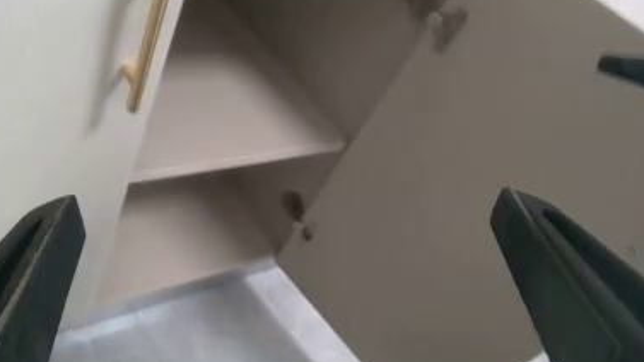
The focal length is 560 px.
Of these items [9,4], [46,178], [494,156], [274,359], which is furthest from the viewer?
[274,359]

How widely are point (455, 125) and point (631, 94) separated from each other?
19.5cm

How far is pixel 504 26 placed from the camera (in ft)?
2.206

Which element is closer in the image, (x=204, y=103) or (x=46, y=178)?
(x=46, y=178)

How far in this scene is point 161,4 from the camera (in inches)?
16.99

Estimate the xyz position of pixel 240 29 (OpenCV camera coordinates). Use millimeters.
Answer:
(-136, -244, 924)

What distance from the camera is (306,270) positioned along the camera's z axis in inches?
39.13

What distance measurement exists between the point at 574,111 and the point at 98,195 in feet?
1.709

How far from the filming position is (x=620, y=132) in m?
0.623

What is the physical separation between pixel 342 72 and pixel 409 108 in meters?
0.124

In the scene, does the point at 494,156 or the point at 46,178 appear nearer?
the point at 46,178

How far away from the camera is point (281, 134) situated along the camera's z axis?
808mm

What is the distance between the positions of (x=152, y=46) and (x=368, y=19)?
40.7 centimetres

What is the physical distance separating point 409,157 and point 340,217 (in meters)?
0.172

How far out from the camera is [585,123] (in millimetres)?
643

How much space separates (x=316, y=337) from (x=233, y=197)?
346 mm

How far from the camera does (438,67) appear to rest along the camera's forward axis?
0.741 m

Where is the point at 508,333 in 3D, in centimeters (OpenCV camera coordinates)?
(24.1, 20.2, 74.8)

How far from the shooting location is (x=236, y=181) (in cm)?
106.8

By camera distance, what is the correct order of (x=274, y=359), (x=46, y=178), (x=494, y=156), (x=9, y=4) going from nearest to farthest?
(x=9, y=4), (x=46, y=178), (x=494, y=156), (x=274, y=359)

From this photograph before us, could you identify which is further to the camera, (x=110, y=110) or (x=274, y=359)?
(x=274, y=359)

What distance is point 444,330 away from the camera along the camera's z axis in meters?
0.824

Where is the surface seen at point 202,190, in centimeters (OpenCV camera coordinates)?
(-22.4, 1.8, 102.5)
